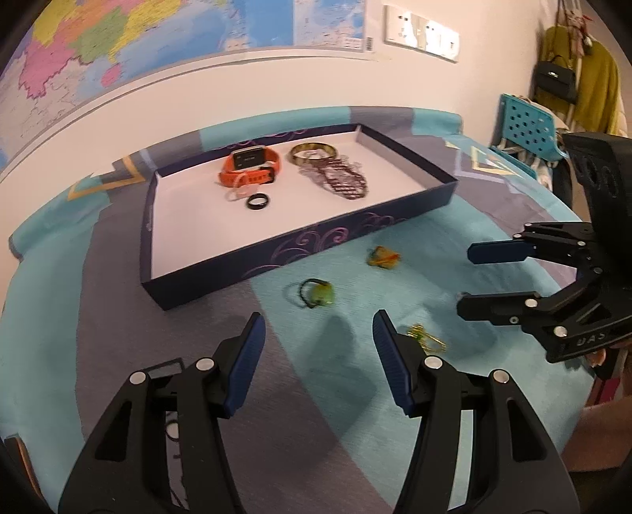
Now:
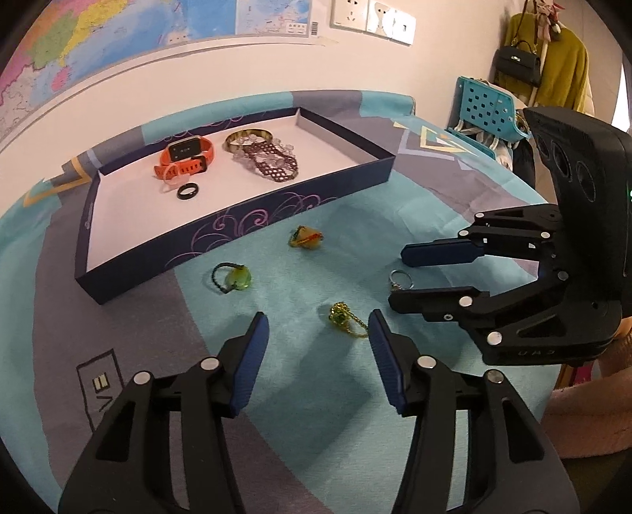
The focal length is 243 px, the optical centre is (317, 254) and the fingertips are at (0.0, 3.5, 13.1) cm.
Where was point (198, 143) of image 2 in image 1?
[263, 153]
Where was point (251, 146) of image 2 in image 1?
[319, 161]
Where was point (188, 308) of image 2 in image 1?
[268, 321]
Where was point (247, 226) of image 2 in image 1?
[327, 242]
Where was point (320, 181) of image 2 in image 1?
[397, 203]
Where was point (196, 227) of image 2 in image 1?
[280, 241]
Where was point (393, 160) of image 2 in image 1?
[455, 185]
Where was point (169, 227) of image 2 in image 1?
[250, 239]
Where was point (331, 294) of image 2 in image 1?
[408, 313]
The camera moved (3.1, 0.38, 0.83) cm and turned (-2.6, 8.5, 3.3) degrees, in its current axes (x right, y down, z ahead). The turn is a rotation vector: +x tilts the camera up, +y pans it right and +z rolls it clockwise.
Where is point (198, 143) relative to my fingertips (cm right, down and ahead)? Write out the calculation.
Match in image 1: (263, 153)
Lens distortion: too large to triangulate
Depth ≈ 24.4 cm
Right of the camera ≈ -14.2 cm
Down from the camera ≈ -13.2 cm
Offset = (right, down, depth) - fingertips = (-14.2, -13.2, 24.4) - (0.0, 3.5, 13.1) = (-14.2, -16.7, 11.3) cm
Between the fingers? no
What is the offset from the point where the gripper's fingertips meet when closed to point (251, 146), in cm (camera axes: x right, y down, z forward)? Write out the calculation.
Match in image 1: (319, 161)
Lens distortion: too large to triangulate
Depth ≈ 24.5 cm
Right of the camera ≈ -7.4 cm
Down from the camera ≈ -12.0 cm
Offset = (right, down, depth) - fingertips = (-7.4, -12.0, 24.5) - (0.0, 3.5, 13.1) = (-7.4, -15.5, 11.4) cm
Between the fingers? no
